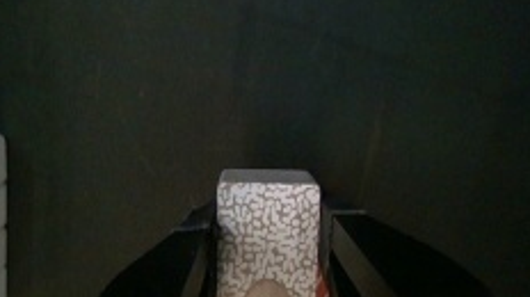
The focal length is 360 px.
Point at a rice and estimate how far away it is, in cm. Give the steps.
Position in the image: (266, 291)
Endpoints: (218, 294), (314, 294)
Apparent size = 314 - 218 = 96 px
Real size ≈ 3.4 cm
Distance from the camera = focal length · real size / apparent size = 360 · 3.4 / 96 = 12.8 cm
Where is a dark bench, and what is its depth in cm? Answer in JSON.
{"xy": [252, 39], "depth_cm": 17.1}
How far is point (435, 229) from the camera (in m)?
0.173
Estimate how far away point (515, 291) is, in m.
0.172
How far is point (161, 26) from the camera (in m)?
0.179
